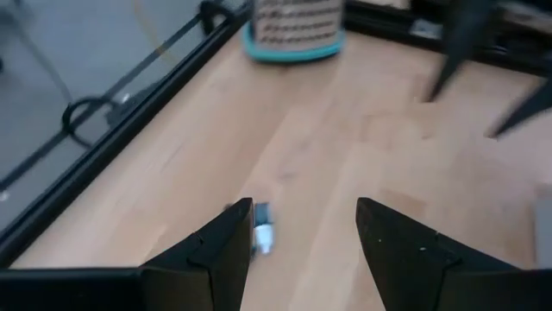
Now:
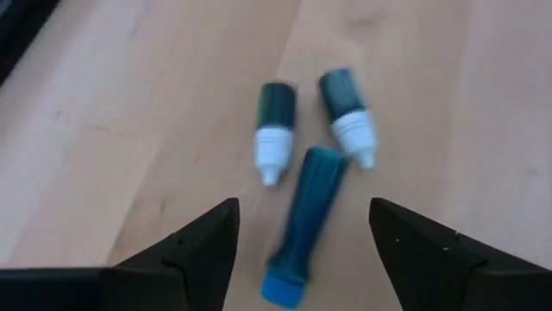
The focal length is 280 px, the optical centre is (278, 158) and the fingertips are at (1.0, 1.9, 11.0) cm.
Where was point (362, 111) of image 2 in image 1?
[267, 225]
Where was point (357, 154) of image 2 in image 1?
[261, 245]
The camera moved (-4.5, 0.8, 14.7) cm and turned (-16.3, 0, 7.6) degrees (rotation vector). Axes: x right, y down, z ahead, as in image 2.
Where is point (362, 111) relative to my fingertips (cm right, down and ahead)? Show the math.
Match in image 1: (267, 225)
Lens distortion: small
Corrected for the turn = (267, 225) rotated by (16.3, 0, -7.6) degrees = (271, 145)
Shift in x = 271 - 362 = -91 px
Pixels from centre = 271 - 278 = -7 px
Depth = (focal length * move right - pixels from centre * move ahead) / shift = (280 * (-4.5) - (-7) * 14.7) / (-91) = (-1260 - (-102.9)) / (-91) = -1157.1 / (-91) = 12.7 cm
Right of the camera = (x - centre x) * depth / focal length = (362 - 278) * 12.7 / 280 = 3.8 cm
Down from the camera = (y - centre y) * depth / focal length = (111 - 158) * 12.7 / 280 = -2.1 cm
From the fingertips = (right, down, depth) - fingertips = (3.8, -2.1, 12.7) - (1.0, 1.9, 11.0) = (2.8, -4.0, 1.7) cm
Would the fingertips close on that exact spot? no
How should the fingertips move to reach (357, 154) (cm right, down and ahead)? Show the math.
Match in image 1: (261, 245)
Lens distortion: small
Corrected for the turn = (261, 245) rotated by (16.3, 0, -7.6) degrees = (268, 164)
Shift in x = 268 - 357 = -89 px
Pixels from centre = 268 - 278 = -10 px
Depth = (focal length * move right - pixels from centre * move ahead) / shift = (280 * (-4.5) - (-10) * 14.7) / (-89) = (-1260 - (-147)) / (-89) = -1113 / (-89) = 12.5 cm
Right of the camera = (x - centre x) * depth / focal length = (357 - 278) * 12.5 / 280 = 3.5 cm
Down from the camera = (y - centre y) * depth / focal length = (154 - 158) * 12.5 / 280 = -0.2 cm
From the fingertips = (right, down, depth) - fingertips = (3.5, -0.2, 12.5) - (1.0, 1.9, 11.0) = (2.5, -2.1, 1.5) cm
Would the fingertips close on that exact spot? no
